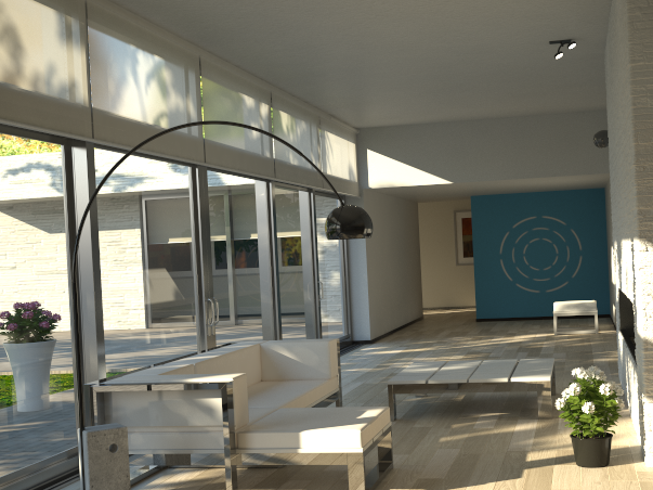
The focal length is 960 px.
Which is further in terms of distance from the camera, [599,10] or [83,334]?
[599,10]

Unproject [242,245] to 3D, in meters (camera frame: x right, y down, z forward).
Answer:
(-0.78, 0.01, 9.02)

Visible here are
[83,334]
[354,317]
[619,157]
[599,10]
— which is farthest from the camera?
[354,317]

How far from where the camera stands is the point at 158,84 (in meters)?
7.26

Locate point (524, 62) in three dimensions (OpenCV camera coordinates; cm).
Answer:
(192, -176, 923)

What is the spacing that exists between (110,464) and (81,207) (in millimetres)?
2007

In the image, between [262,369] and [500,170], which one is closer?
[262,369]

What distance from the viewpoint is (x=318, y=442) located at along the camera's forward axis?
16.4ft

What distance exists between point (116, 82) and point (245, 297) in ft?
9.73

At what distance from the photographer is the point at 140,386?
16.9 ft

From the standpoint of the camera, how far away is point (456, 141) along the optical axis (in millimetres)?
13263

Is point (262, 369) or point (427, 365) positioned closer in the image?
point (262, 369)

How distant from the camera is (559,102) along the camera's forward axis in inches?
469

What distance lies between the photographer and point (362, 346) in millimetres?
13307

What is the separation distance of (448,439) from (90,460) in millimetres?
2597

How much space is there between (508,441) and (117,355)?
267 centimetres

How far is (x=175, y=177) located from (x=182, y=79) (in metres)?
0.78

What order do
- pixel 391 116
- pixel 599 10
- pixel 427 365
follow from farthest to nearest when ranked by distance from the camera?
pixel 391 116 → pixel 427 365 → pixel 599 10

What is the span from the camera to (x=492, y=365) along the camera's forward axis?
782 cm

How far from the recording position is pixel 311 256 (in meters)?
11.6

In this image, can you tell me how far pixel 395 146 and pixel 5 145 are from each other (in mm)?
8409

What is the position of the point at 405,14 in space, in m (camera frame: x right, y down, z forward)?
(0.59, -1.72, 7.21)

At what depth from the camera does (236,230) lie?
8.90 meters
